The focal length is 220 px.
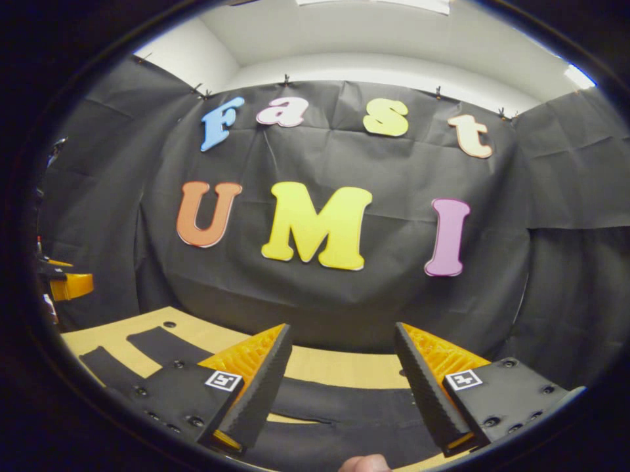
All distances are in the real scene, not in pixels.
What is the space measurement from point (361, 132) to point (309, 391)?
39.32 inches

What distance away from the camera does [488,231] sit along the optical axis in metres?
0.605

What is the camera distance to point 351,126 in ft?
2.460

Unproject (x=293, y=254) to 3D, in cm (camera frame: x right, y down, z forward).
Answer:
(-7.4, 7.0, 69.8)

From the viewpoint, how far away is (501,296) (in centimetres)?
55.8

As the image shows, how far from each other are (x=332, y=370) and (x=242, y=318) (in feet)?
1.304

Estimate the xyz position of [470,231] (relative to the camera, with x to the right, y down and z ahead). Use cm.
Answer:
(56.2, -2.6, 61.5)

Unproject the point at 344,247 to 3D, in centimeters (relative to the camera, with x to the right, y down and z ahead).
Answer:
(9.4, 4.2, 67.6)

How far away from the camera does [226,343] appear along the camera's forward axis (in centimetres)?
60.1

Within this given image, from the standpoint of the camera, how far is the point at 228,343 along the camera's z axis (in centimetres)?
60.5

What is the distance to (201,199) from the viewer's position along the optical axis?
765 mm

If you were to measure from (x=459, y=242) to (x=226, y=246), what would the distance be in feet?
2.774

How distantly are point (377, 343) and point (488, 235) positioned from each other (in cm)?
64.3

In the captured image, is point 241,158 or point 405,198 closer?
point 405,198

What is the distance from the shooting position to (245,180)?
75.3 centimetres

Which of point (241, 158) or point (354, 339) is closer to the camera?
point (354, 339)

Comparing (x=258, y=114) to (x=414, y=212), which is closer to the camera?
(x=414, y=212)

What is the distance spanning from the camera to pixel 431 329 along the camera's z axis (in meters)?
0.631

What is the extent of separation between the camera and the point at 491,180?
609 millimetres

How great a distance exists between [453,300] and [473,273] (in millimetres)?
141

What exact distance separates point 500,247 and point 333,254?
668 millimetres
